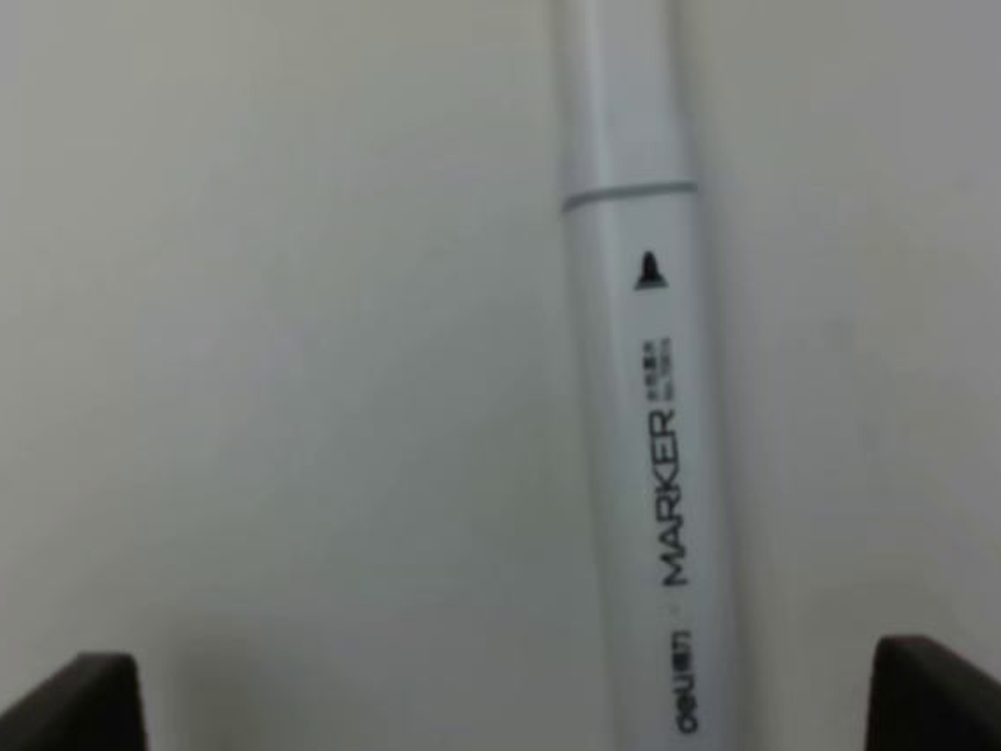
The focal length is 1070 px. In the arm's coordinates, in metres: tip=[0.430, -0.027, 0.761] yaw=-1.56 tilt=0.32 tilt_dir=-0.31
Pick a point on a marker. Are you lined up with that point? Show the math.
Marker: pixel (645, 423)
Going straight down, the gripper lands at: (468, 627)
Gap right in the image ≈ 0.019 m
Gap up in the image ≈ 0.029 m
Image right, in the arm's axes = (cos(yaw), sin(yaw)) = (cos(-1.56), sin(-1.56)) = (0.011, -1.000)
Image up, in the arm's axes = (-sin(yaw), cos(yaw)) = (1.000, 0.011)
Move = gap right * image right + gap up * image up = 0.019 * (0.011, -1.000) + 0.029 * (1.000, 0.011) = (0.029, -0.019) m
New position = tip + move = (0.430, -0.027) + (0.029, -0.019) = (0.459, -0.046) m
Distance to move = sqrt(0.029^2 + (-0.019)^2) = 0.035 m
Lined up (within 0.02 m)? 0.035 >= 0.02, so no
